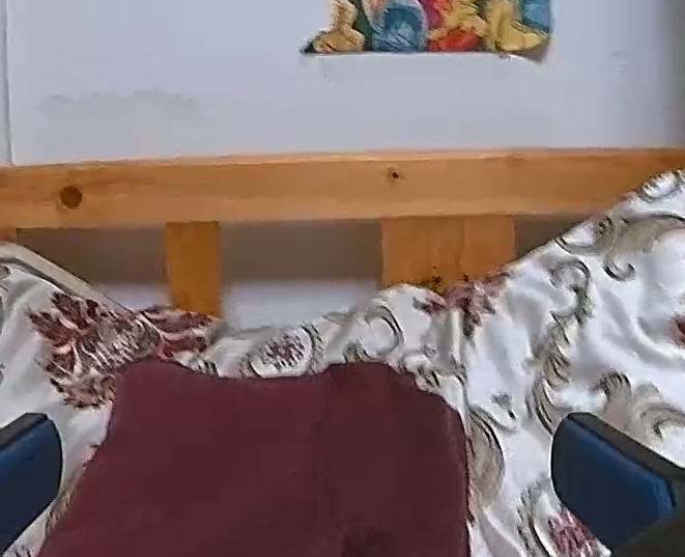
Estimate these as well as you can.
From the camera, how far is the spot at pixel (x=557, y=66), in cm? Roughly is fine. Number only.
71
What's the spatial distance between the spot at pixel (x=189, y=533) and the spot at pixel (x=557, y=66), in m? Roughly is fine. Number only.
0.55
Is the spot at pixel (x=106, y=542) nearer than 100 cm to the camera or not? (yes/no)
yes
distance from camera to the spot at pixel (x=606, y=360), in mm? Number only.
488
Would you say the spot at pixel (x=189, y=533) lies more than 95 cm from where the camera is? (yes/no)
no
